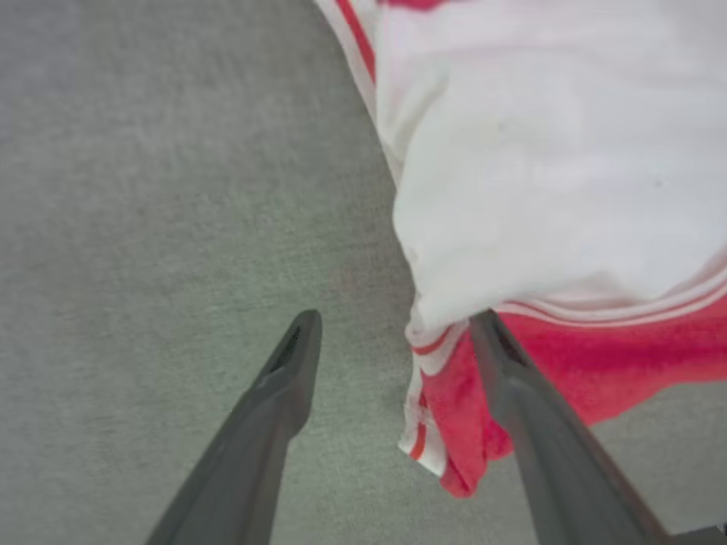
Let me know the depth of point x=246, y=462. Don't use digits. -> sixty-six millimetres
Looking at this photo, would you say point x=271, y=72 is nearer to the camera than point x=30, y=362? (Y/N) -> Y
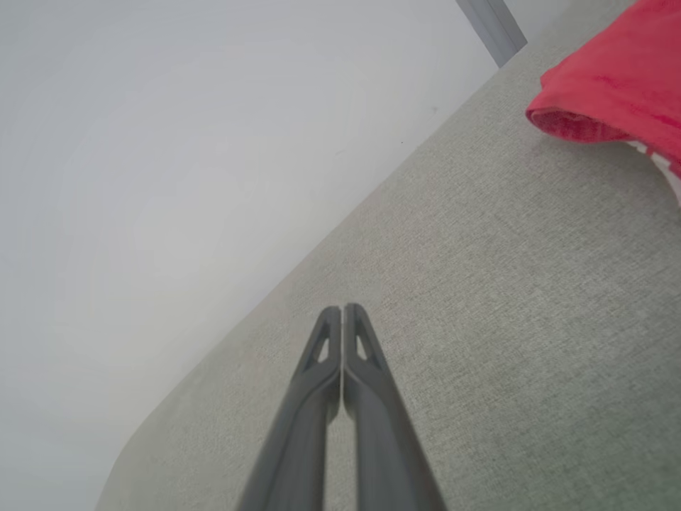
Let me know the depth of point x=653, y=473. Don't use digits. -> one hundred seventeen millimetres
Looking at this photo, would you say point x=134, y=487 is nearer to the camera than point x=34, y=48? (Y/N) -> N
